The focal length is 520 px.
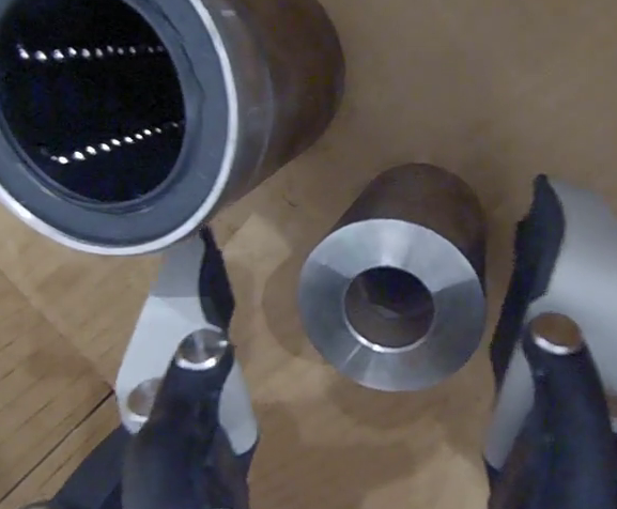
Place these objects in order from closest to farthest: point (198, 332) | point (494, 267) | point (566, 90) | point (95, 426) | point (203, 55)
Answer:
point (203, 55), point (198, 332), point (566, 90), point (494, 267), point (95, 426)

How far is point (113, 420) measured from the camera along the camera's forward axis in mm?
196

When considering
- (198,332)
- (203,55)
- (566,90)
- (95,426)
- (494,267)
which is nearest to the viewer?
(203,55)

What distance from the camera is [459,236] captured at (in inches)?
3.78

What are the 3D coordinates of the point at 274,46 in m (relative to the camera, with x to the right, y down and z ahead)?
(-0.006, -0.035, 0.086)

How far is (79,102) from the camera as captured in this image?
0.10 metres

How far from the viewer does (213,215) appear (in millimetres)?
85

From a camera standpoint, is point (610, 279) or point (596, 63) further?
point (596, 63)

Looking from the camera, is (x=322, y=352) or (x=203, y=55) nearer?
(x=203, y=55)

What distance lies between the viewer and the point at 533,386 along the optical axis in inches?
3.07

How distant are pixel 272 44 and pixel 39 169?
0.144ft

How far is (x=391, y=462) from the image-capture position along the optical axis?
0.579 feet

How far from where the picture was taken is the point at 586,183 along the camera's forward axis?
0.403ft

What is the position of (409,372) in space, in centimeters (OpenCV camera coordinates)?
(2.0, 2.4, 10.4)

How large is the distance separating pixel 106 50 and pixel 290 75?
40 millimetres

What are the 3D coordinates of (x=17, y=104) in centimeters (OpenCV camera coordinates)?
(-4.9, -2.5, 9.0)

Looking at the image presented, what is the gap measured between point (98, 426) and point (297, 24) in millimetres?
155

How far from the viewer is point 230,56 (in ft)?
0.24

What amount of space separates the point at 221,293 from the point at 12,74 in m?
0.05

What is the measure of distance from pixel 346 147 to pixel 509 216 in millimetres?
49

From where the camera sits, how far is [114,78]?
0.362 feet

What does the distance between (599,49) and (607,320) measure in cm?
6.9

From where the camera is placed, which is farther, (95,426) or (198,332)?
(95,426)
